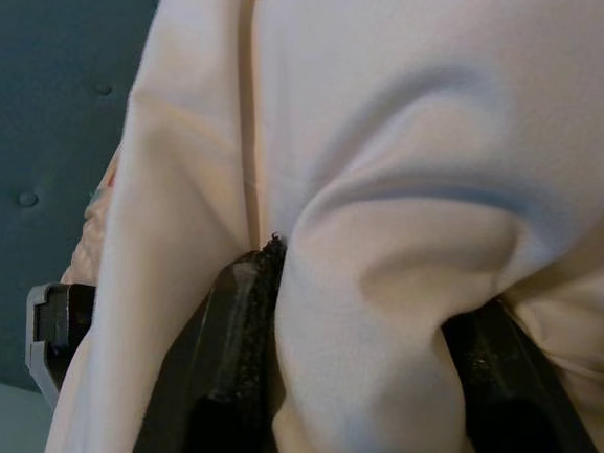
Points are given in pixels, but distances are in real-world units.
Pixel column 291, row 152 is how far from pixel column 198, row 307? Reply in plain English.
About 1.5 inches, straight-line.
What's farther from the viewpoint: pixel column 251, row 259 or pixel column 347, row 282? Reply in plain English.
Pixel column 251, row 259 is the more distant one.
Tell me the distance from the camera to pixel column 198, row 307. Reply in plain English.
That's 3.5 inches.
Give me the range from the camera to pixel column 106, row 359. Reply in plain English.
Around 3.1 inches.
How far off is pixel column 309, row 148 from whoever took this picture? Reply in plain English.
3.3 inches from the camera.
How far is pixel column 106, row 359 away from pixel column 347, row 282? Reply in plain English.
Around 1.9 inches.
